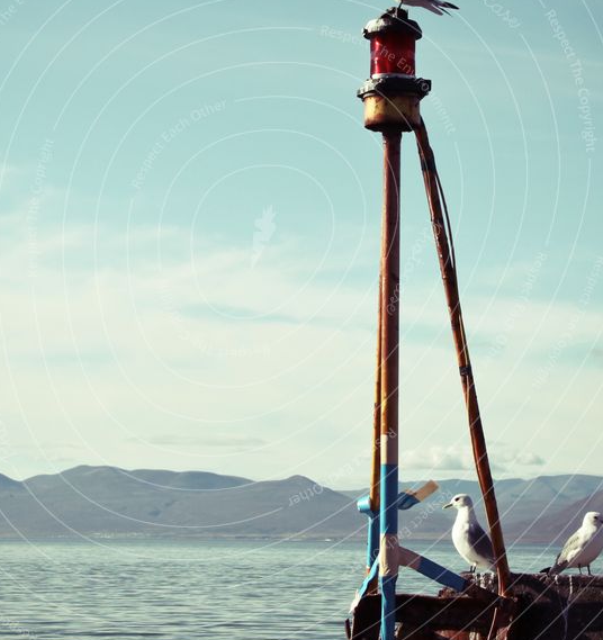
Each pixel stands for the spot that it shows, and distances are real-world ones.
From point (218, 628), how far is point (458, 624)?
41.5 m

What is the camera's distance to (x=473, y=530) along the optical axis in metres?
16.2

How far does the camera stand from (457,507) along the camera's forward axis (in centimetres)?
1753

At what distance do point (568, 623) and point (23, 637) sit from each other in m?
41.0

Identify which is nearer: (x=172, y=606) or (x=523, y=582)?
(x=523, y=582)

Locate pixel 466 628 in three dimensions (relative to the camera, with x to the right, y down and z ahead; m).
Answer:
(1.65, 3.08, 13.74)

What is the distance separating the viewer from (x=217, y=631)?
5205 centimetres

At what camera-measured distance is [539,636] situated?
1349 cm

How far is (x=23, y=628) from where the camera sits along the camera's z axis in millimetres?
56374

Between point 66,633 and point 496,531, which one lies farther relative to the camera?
point 66,633

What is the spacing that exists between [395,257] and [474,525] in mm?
4362

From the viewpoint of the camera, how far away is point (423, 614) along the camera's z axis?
1369 centimetres

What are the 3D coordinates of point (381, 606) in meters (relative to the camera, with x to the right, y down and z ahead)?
(0.77, 2.76, 13.19)

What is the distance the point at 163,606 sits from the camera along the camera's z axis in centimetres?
6704

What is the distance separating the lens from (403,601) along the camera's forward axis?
537 inches

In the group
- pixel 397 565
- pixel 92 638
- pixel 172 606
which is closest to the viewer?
pixel 397 565

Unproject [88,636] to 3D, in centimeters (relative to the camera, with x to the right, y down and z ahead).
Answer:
(-793, 1174, 5065)

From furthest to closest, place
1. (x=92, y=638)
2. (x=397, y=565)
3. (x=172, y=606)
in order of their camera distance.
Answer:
(x=172, y=606)
(x=92, y=638)
(x=397, y=565)

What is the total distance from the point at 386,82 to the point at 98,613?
54.2m

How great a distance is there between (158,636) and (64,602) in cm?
2748

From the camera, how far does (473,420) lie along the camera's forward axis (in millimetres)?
13808

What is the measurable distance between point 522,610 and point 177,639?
34.7 meters

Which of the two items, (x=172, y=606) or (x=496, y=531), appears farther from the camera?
(x=172, y=606)
